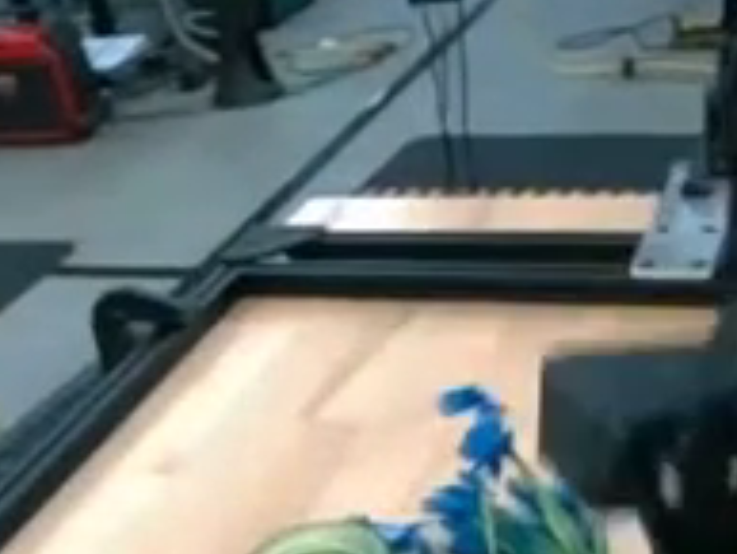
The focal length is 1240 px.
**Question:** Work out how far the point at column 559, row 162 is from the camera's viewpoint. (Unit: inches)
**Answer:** 134.2 inches.

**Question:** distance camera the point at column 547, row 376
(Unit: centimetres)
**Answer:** 36.5 centimetres.

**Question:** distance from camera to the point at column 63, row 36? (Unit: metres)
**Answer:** 4.323 metres.

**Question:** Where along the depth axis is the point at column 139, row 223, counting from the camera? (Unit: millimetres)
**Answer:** 3577 millimetres.

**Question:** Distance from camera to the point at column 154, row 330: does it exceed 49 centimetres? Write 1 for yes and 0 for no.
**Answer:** 1

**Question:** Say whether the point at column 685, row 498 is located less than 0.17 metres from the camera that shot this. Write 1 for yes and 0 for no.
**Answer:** 0

